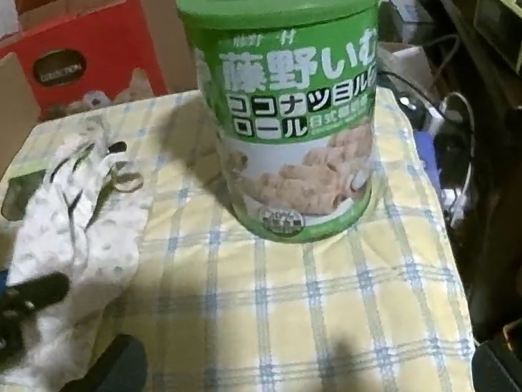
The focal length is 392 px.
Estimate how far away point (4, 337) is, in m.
0.133
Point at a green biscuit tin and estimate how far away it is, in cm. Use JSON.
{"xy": [285, 107], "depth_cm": 16.8}
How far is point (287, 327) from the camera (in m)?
0.200
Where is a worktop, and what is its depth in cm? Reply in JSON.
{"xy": [321, 312], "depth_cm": 20.5}
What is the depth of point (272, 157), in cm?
19.0
